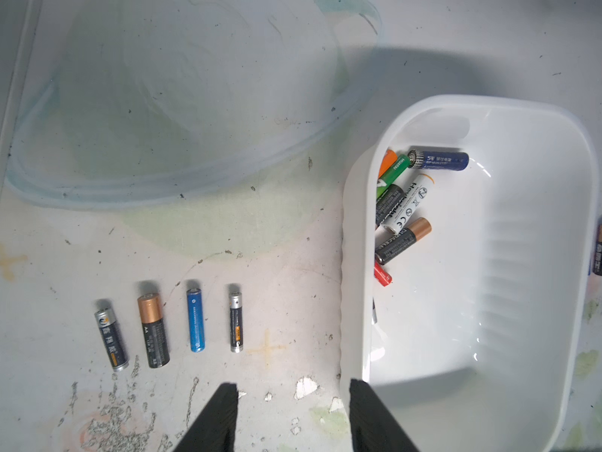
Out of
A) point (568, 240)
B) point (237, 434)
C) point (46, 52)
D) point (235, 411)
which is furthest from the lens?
point (237, 434)

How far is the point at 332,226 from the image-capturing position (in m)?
0.203

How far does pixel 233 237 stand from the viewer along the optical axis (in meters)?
0.188

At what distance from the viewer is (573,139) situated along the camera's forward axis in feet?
0.533

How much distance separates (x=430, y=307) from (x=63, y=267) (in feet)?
0.939

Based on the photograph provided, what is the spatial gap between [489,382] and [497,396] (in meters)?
0.010

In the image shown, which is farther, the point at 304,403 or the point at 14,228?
the point at 304,403

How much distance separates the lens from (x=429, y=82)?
0.207m

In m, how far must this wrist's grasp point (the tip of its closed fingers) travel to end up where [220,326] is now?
0.118

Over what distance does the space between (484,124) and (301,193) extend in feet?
0.424

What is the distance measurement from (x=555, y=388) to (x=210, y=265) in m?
0.261

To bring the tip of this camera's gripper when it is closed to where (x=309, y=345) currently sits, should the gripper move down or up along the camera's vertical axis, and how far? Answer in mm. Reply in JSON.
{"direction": "down", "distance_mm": 39}

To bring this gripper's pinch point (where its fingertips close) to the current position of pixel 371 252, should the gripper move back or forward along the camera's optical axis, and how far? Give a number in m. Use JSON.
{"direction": "forward", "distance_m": 0.047}

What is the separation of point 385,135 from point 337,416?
8.62 inches

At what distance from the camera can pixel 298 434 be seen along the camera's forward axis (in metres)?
0.214

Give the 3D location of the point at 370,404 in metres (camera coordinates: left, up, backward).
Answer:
(-0.021, -0.051, -0.076)

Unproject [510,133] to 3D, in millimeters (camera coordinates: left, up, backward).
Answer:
(-144, 59, -181)

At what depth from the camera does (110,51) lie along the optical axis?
0.533ft

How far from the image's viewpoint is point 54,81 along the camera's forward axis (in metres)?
0.158

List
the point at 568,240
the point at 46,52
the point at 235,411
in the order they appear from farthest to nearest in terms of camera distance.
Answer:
the point at 568,240 → the point at 46,52 → the point at 235,411

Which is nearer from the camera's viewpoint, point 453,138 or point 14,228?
point 14,228

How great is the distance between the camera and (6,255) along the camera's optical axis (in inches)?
6.29

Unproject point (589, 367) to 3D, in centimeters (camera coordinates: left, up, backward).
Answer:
(-31.6, -14.5, -27.9)

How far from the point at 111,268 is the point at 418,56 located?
0.889 feet

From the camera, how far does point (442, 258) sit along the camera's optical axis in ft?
0.730

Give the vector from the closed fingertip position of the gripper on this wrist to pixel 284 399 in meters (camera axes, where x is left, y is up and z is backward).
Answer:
(0.012, -0.083, -0.115)
